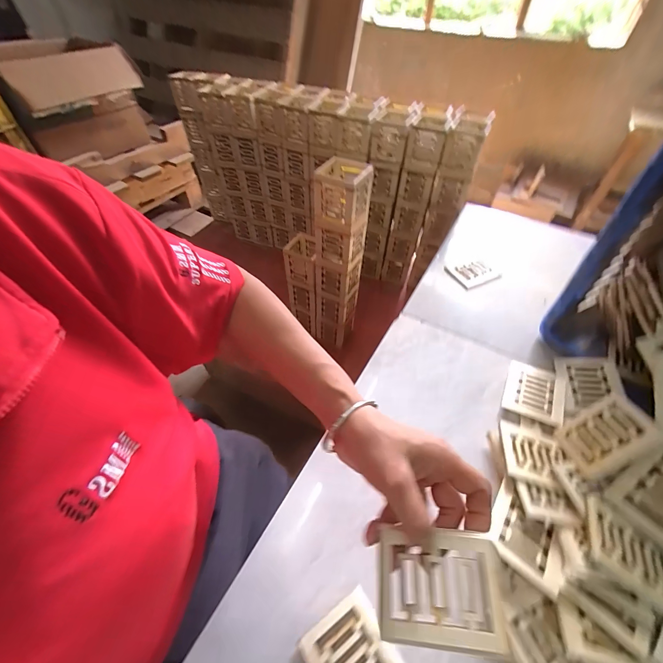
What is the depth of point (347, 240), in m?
0.590
